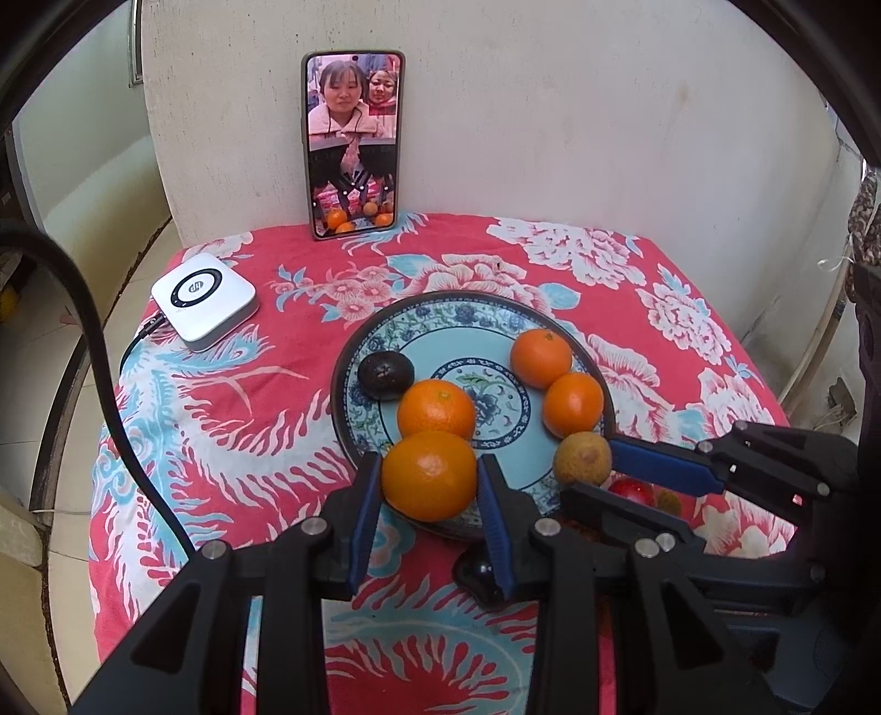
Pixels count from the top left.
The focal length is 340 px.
(1) Which wording, farther from or closer to, turns 'the dark fruit @ (386, 373) is ___ the lens than the orange @ (429, 472)' into a correct statement?
Solution: farther from
(2) Subtracting the camera distance of the dark fruit @ (386, 373) from that of the phone, is the result positive or negative?
Solution: positive
(3) After turning the picture upside down, would the orange @ (429, 472) end up nearer the top edge than the phone?
Solution: yes
